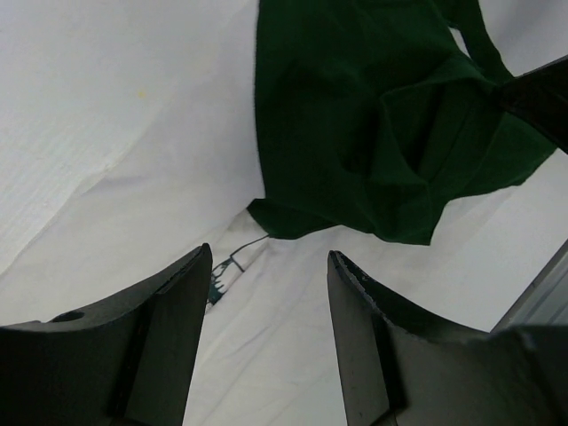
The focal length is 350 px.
**Question:** Find the distance between point (x=291, y=98) and the camera. I need it in metres.
**Answer:** 0.256

**Question:** Say the depth of point (x=162, y=194). I need it in metres.
**Answer:** 0.257

**Question:** From the camera's point of view, is point (x=207, y=366) or point (x=182, y=201) farther away?
**Answer:** point (x=207, y=366)

**Question:** Work out how far point (x=162, y=194) is from point (x=156, y=124). I need it in metres.
**Answer:** 0.052

